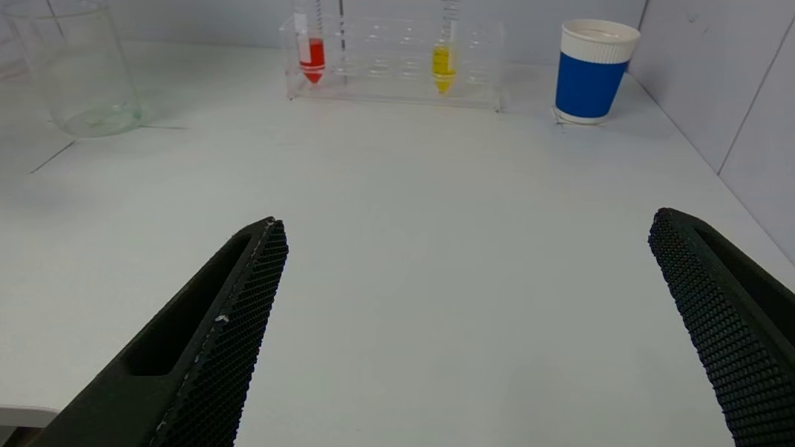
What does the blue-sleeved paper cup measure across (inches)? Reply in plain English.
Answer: Roughly 2.4 inches.
